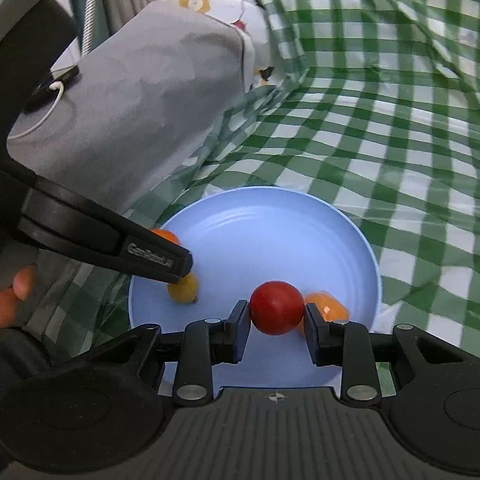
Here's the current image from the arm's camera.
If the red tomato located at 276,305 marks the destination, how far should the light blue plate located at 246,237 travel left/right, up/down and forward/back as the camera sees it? Right: 1.1 inches / down: 1.3 inches / back: 5.2 inches.
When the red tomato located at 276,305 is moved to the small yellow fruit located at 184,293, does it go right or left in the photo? Left.
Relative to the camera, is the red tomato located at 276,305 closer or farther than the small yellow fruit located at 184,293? Closer.
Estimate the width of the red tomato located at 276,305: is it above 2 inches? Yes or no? No.
